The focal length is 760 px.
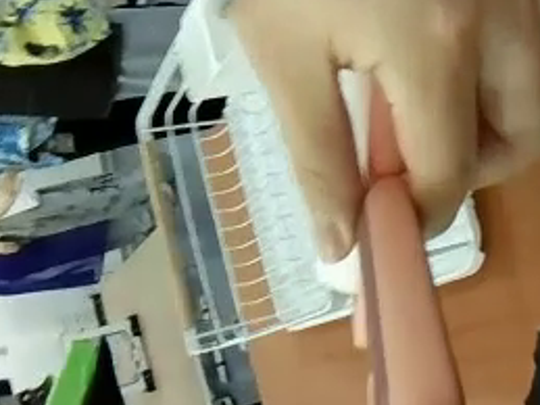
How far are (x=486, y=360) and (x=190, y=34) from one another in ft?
1.35

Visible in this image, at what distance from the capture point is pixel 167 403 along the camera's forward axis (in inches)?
89.54

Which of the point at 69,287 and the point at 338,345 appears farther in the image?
the point at 69,287

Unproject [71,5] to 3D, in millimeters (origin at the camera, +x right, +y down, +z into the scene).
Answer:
(-518, -502, 1860)

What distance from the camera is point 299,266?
0.90 meters

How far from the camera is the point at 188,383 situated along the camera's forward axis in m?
2.03

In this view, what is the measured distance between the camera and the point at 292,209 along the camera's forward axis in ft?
2.91

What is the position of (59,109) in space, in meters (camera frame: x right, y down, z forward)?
(-0.574, -0.246, 1.983)

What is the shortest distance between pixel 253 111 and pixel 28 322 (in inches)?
178.11

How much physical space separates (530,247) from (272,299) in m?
0.49

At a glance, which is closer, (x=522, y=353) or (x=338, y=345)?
(x=522, y=353)

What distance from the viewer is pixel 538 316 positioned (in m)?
0.54

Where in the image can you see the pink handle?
(411, 351)

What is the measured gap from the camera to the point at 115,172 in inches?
173.47

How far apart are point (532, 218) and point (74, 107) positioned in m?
1.66

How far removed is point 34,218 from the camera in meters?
4.09

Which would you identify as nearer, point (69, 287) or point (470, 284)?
point (470, 284)

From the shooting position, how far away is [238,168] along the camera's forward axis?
3.344 feet
